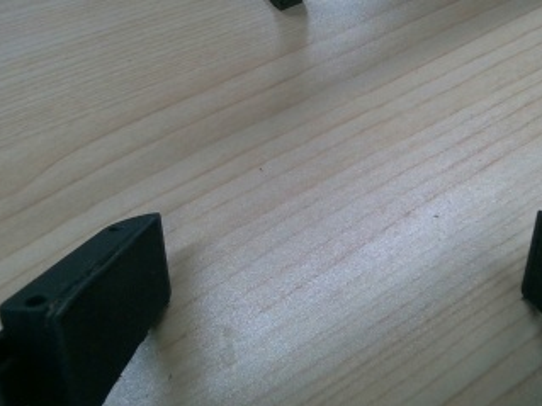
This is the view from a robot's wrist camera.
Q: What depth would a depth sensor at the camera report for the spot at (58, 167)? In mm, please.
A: 166 mm
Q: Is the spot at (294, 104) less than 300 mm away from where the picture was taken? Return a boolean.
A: true
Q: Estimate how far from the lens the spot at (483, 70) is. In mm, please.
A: 171 mm
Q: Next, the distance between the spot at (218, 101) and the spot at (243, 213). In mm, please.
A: 60 mm
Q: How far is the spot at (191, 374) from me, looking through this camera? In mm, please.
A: 122 mm
